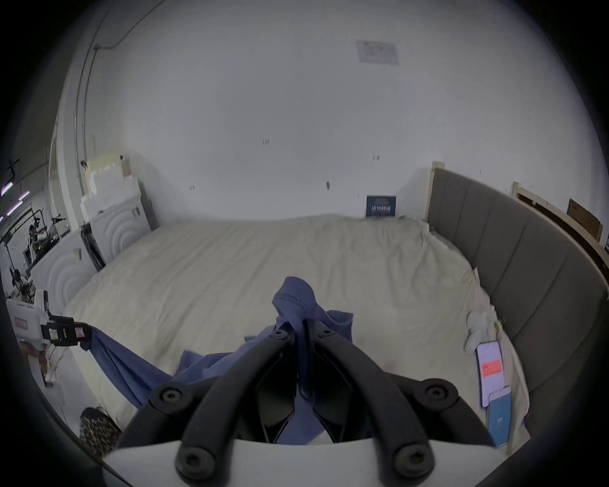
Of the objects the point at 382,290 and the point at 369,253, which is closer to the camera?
the point at 382,290

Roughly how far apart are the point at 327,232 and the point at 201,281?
0.582 meters

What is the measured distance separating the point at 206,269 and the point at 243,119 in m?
0.856

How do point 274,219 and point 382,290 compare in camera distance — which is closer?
point 382,290

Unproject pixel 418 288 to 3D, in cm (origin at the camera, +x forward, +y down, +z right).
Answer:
(45.2, 13.2, 33.4)

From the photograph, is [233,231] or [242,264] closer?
[242,264]

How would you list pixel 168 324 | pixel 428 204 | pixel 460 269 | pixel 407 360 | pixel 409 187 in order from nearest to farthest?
pixel 407 360 → pixel 168 324 → pixel 460 269 → pixel 428 204 → pixel 409 187

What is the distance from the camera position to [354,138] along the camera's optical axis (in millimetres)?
829

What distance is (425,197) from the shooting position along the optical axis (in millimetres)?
894

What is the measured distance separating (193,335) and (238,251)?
1.401 ft

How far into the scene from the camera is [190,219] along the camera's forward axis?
1.272 metres

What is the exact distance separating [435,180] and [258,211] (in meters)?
1.057

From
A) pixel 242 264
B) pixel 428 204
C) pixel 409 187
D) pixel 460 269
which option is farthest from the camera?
pixel 409 187

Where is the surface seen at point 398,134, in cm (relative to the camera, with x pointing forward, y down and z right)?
(76.5, -58.6, 50.2)

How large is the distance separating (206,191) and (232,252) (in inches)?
26.42

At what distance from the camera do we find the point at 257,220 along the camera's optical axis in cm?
109.9

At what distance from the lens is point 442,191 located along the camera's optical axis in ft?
2.181

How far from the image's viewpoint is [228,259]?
71.1 centimetres

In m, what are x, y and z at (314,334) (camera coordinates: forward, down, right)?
(0.084, 0.046, 0.005)

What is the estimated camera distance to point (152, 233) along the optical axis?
1.109m

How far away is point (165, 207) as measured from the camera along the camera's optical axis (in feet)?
4.143

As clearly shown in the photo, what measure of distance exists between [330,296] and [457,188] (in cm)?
66.8

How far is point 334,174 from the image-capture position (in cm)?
94.8
